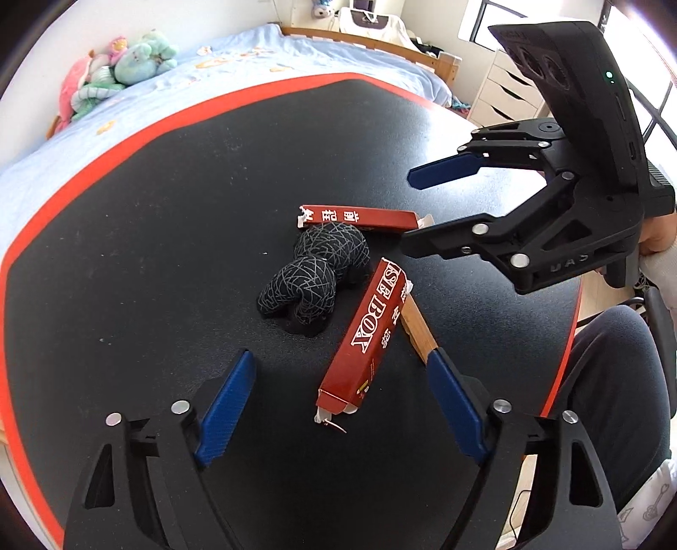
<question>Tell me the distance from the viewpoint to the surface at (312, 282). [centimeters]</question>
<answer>Roughly 11.0 cm.</answer>
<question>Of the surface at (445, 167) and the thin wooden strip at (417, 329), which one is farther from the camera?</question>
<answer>It's the surface at (445, 167).</answer>
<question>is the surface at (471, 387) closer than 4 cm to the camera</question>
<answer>no</answer>
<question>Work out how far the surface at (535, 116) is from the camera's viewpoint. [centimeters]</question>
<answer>83.0 cm or so.</answer>
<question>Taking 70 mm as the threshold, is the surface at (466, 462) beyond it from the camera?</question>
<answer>yes</answer>
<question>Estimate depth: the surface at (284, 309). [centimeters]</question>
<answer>Looks like 12.7 cm.</answer>
